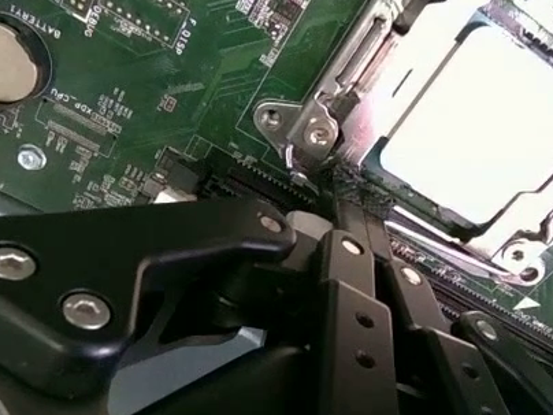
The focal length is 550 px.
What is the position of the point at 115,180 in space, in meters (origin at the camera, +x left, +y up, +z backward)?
(0.046, 0.008, -0.161)

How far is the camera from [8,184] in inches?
6.46

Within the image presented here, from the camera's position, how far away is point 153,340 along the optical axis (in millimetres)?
101

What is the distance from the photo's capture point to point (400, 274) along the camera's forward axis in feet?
0.39

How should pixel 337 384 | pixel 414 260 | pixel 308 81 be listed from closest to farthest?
pixel 337 384, pixel 308 81, pixel 414 260

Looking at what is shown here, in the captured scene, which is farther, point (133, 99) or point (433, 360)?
point (133, 99)

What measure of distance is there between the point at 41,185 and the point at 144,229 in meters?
0.09

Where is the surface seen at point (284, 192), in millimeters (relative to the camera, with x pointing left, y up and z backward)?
(-2, 4, -158)

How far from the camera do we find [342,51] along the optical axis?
0.13m

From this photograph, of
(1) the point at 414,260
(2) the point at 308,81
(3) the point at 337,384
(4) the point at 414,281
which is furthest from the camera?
(1) the point at 414,260

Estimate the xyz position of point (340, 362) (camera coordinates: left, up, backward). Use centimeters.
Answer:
(-0.9, -2.2, -7.7)

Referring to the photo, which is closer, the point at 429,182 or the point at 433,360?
the point at 433,360

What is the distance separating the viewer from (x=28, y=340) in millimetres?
67

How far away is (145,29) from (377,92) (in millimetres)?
60

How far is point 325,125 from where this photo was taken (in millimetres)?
141

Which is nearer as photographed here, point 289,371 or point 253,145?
point 289,371

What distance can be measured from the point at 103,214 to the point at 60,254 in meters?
0.01

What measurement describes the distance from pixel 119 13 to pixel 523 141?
0.350ft

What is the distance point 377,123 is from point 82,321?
93 millimetres

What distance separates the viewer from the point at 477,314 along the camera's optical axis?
118 millimetres

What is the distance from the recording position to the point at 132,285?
79 mm

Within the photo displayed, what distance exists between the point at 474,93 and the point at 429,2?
24 mm

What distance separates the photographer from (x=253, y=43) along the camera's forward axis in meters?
0.14
